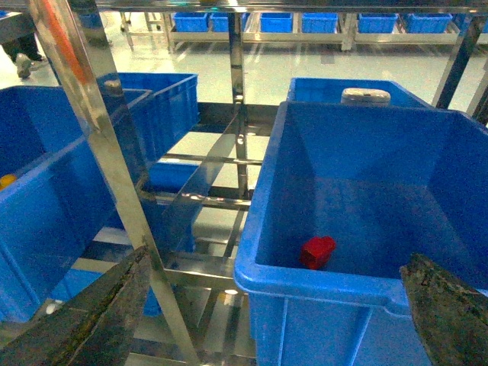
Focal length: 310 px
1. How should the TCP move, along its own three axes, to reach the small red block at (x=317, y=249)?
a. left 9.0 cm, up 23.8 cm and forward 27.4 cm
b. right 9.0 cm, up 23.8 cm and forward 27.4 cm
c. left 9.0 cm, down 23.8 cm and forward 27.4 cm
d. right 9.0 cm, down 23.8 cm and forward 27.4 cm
d.
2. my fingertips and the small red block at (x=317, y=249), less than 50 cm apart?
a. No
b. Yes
b.
